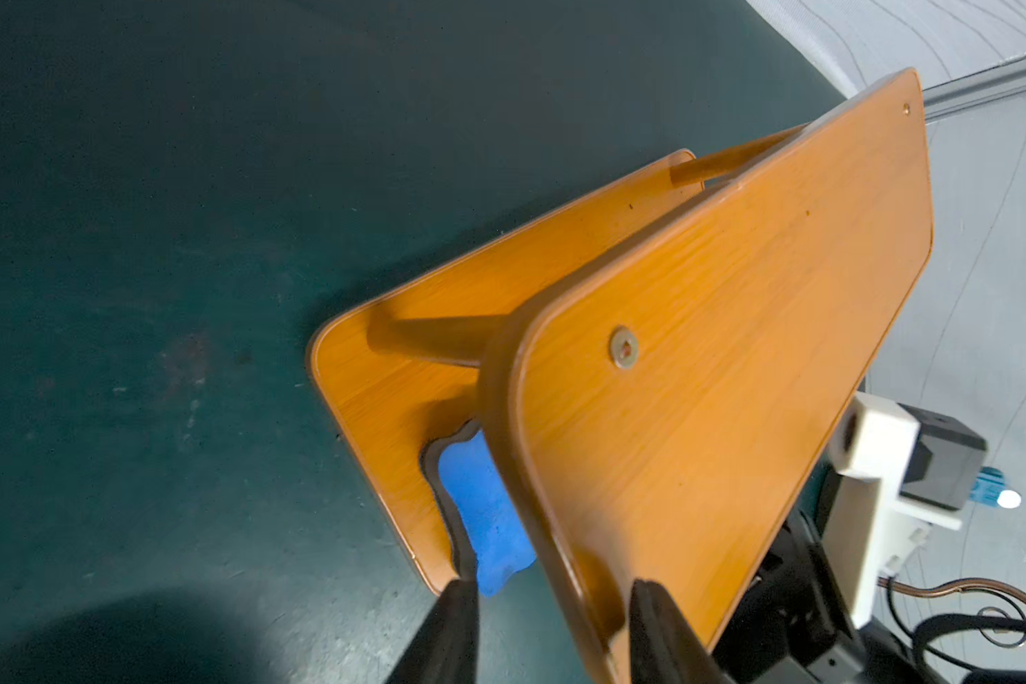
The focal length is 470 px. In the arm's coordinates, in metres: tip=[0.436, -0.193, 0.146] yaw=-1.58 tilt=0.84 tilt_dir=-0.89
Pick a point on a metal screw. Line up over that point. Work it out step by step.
Metal screw: at (621, 341)
Where the gripper would land: (557, 610)
Gap right in the picture ≈ 0.008 m
Gap up in the picture ≈ 0.051 m
Picture right, in the arm's axes = (cos(yaw), sin(yaw)) = (cos(-1.58), sin(-1.58)) = (-0.009, -1.000)
Picture up, in the arm's axes = (-sin(yaw), cos(yaw)) = (1.000, -0.009)
Move = gap right × picture right + gap up × picture up = 0.008 × (-0.009, -1.000) + 0.051 × (1.000, -0.009) = (0.051, -0.008) m
Goal = tip + move = (0.436, -0.193) + (0.051, -0.008) = (0.487, -0.201) m
Distance to move = √(0.051² + (-0.008)²) = 0.052 m
Already lined up (within 0.02 m)? 0.052 ≥ 0.02, so no
